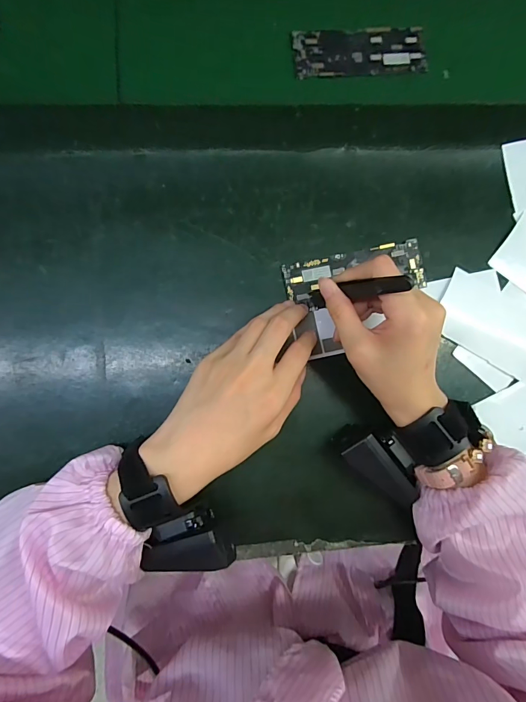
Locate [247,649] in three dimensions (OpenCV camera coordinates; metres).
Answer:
(-0.011, 0.209, 0.259)

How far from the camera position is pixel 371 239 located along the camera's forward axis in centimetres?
33.1

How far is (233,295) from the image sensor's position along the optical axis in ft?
1.052

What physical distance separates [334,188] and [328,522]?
0.975 feet

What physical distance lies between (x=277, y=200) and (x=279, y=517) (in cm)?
27.7

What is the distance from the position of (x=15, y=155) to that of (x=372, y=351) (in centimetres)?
32.7

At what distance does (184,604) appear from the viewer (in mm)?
376

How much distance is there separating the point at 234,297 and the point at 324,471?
170 mm

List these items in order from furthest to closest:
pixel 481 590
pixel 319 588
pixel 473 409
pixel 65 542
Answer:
pixel 319 588
pixel 473 409
pixel 481 590
pixel 65 542

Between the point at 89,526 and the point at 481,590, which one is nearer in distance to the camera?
the point at 89,526

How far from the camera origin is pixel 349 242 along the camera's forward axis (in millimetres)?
328

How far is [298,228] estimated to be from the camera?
12.85 inches

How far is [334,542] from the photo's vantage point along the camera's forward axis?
0.319 meters

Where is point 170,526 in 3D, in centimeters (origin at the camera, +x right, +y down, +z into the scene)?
(-6.6, 12.6, 26.5)

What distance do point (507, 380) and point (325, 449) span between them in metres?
0.178

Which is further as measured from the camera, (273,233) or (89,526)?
(273,233)

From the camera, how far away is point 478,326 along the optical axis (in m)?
0.334

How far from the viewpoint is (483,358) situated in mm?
334

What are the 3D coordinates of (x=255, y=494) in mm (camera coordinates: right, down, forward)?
(-6, 122, 313)

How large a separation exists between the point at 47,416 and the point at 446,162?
16.34 inches

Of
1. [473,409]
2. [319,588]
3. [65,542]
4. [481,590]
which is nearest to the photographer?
[65,542]

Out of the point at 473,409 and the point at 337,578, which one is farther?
the point at 337,578

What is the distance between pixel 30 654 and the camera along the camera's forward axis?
0.759 feet
